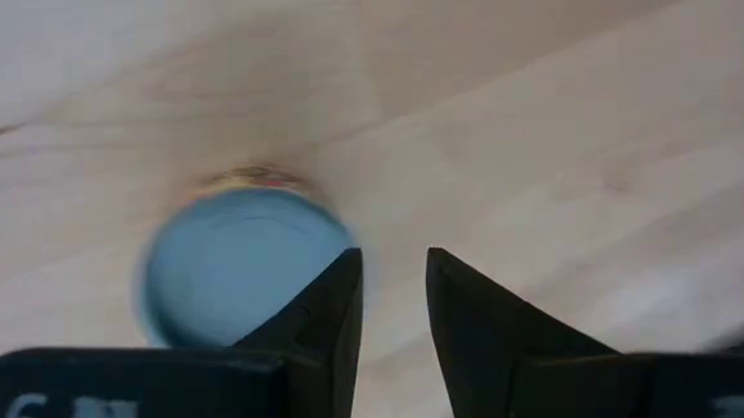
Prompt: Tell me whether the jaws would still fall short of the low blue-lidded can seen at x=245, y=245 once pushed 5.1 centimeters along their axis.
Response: no

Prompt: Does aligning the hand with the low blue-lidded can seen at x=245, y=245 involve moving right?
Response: no

